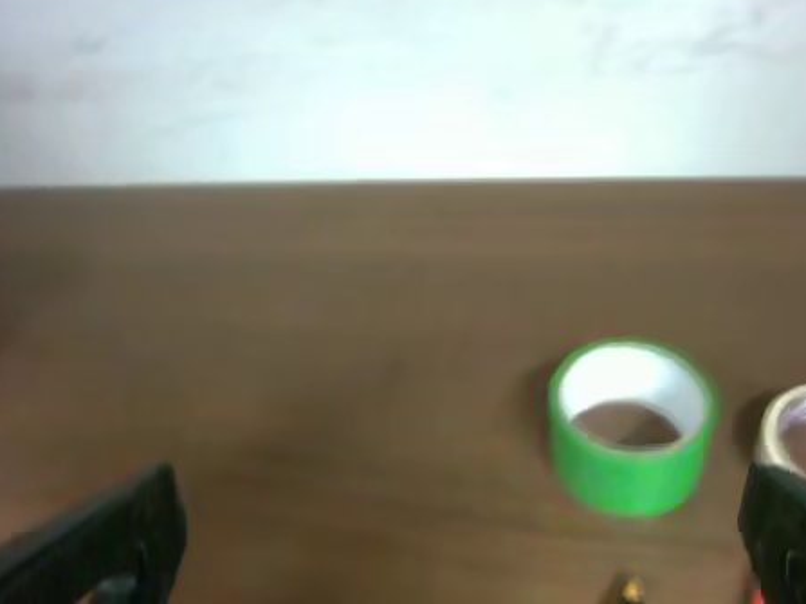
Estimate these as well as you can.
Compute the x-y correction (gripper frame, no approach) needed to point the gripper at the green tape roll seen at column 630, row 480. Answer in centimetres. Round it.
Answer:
It's 8 cm to the right and 15 cm down.
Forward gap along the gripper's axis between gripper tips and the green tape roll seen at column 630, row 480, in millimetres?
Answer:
Roughly 160 mm.
